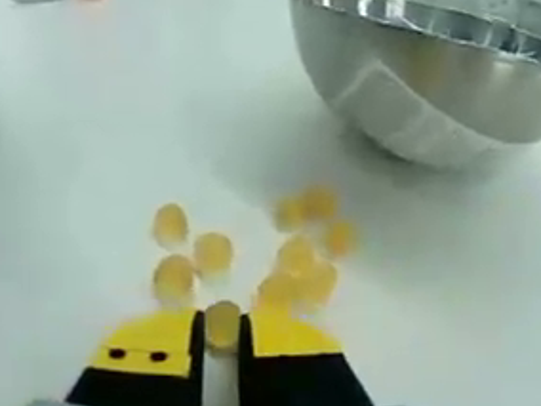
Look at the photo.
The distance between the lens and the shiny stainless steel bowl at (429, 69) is 15.6cm.
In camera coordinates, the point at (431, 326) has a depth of 15.4cm.
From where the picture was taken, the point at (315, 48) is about 20.0cm away.
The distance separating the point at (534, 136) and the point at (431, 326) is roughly 11.3cm.
